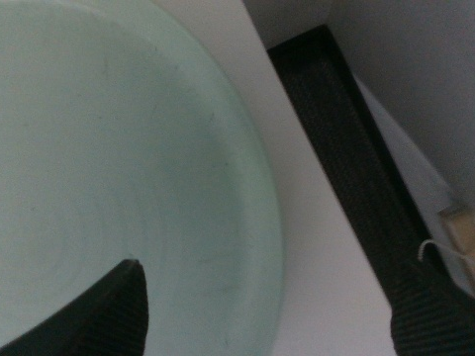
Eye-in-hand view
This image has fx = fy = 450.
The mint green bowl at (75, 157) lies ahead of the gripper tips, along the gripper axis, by 0.058 m.
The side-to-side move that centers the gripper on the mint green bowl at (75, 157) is 0.069 m left.
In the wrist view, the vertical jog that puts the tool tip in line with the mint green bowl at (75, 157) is 0.020 m up.
